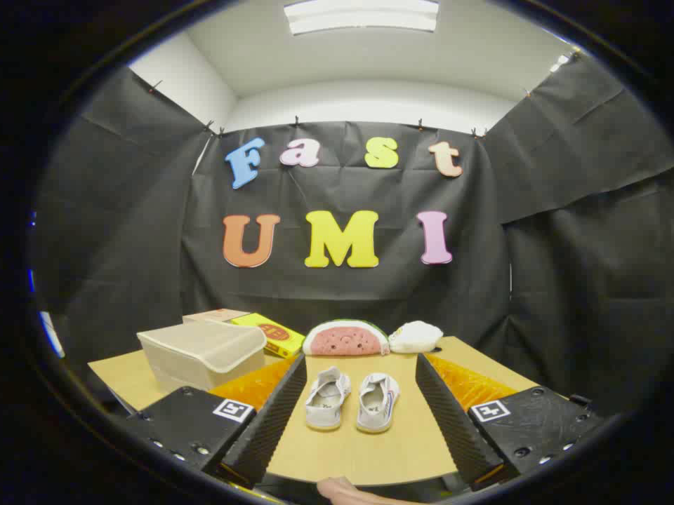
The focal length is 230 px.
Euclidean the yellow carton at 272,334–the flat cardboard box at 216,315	10.2 in
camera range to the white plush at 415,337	26.8 in
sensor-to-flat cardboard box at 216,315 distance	31.0 in
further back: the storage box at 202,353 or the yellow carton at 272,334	The yellow carton
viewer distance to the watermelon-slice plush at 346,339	27.8 in
